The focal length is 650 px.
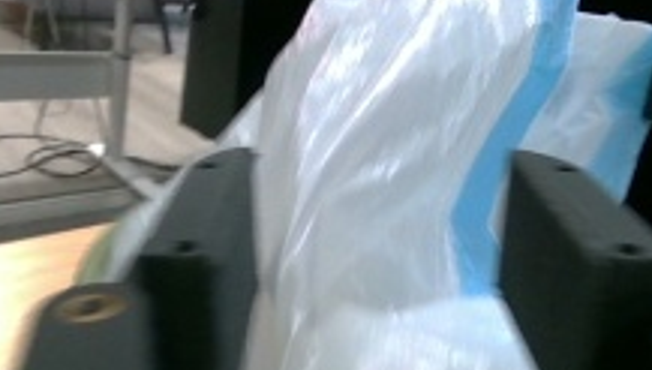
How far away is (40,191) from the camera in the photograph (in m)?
2.011

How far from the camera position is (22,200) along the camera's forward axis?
1935 mm

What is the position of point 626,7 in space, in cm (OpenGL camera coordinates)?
(56.5, 33.2, -122.6)

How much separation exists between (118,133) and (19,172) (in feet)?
1.092

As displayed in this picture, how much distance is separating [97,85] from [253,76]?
551 mm

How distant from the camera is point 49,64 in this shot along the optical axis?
1991 mm

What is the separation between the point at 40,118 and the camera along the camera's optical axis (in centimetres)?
252.7

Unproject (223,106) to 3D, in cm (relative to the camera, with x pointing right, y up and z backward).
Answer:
(-33.0, 25.2, -215.1)

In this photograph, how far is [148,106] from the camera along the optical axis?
2.949 m

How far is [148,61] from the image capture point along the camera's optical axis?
3.644m

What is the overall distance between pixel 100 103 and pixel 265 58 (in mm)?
1097

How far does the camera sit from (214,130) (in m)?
2.266

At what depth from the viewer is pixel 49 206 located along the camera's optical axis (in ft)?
6.376

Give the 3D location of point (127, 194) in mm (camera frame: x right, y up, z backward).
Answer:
(-637, -31, -2118)

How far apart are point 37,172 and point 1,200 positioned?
22.4cm

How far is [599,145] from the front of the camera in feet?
0.819
